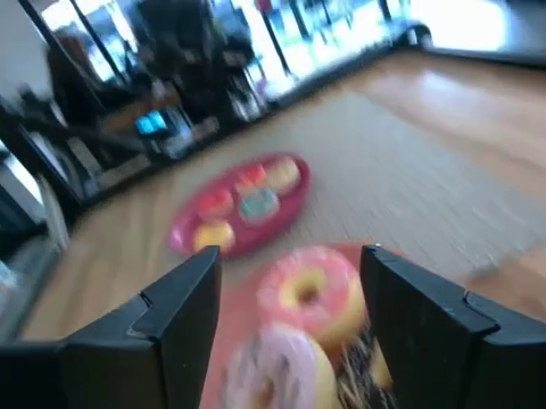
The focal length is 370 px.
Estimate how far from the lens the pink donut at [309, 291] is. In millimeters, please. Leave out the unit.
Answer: 280
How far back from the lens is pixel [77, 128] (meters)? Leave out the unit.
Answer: 0.690
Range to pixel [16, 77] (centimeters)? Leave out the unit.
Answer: 308.3
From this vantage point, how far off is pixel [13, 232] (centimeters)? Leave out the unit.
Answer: 76.5
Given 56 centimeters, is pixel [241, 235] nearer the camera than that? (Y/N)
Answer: Y.
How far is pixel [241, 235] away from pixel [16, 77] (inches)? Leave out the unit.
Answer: 142.0
